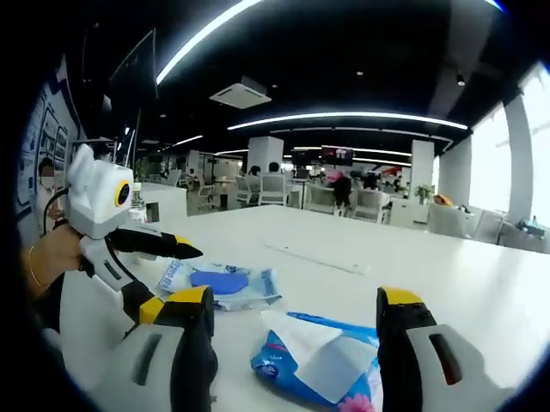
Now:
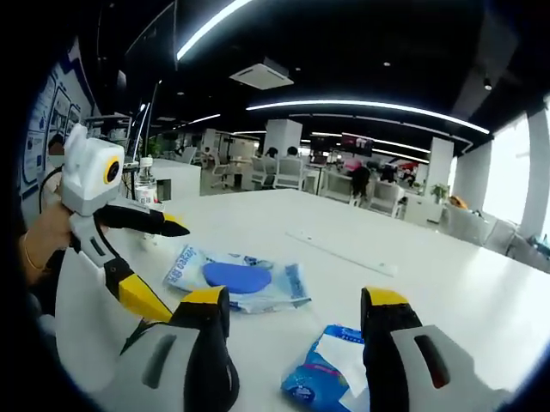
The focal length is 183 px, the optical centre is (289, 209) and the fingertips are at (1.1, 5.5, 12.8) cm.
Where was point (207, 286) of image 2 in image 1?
[191, 287]
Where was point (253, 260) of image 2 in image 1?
[233, 268]
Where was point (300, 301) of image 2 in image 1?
[271, 298]
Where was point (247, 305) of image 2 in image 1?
[226, 303]
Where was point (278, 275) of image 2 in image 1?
[254, 278]
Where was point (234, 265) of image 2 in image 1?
[216, 273]
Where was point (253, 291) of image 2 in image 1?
[232, 292]
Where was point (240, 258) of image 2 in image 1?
[222, 267]
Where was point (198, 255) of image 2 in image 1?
[185, 266]
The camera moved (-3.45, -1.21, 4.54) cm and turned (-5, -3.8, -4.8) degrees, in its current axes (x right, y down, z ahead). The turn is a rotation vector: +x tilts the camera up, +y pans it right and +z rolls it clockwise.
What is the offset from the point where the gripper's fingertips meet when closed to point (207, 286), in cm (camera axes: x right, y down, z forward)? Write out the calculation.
Same point in image 1: (191, 287)
Lens distortion: too large to triangulate
Depth by eye ≈ 22.4 cm
Right of the camera ≈ -11.7 cm
Down from the camera ≈ 11.0 cm
Offset = (right, down, depth) - fingertips = (-11.7, 11.0, 22.4) - (1.1, 5.5, 12.8) = (-12.8, 5.5, 9.6) cm
Is that point where the fingertips would close? no
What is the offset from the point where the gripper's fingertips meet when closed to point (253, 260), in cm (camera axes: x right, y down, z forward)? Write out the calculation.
Same point in image 1: (233, 268)
Lens distortion: too large to triangulate
Depth by eye ≈ 32.2 cm
Right of the camera ≈ -6.6 cm
Down from the camera ≈ 9.5 cm
Offset = (right, down, depth) - fingertips = (-6.6, 9.5, 32.2) - (1.1, 5.5, 12.8) = (-7.7, 4.0, 19.4) cm
Is that point where the fingertips would close? no
